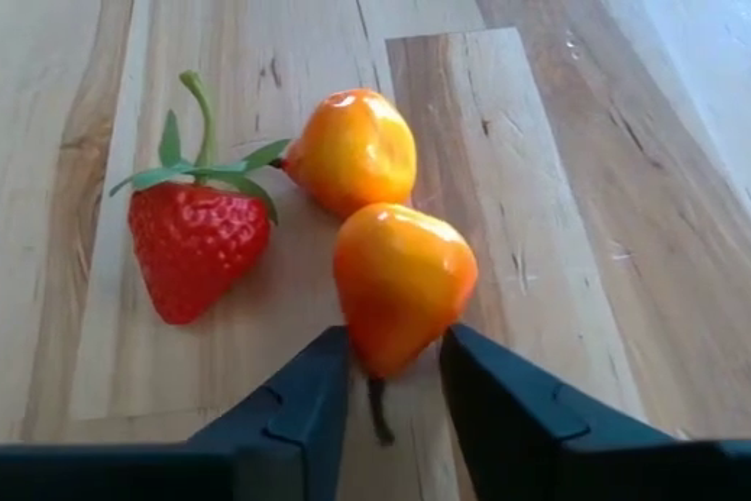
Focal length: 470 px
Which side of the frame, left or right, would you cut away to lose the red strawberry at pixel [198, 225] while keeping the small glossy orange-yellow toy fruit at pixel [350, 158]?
left
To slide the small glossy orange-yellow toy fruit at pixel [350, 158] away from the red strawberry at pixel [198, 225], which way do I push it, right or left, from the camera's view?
right
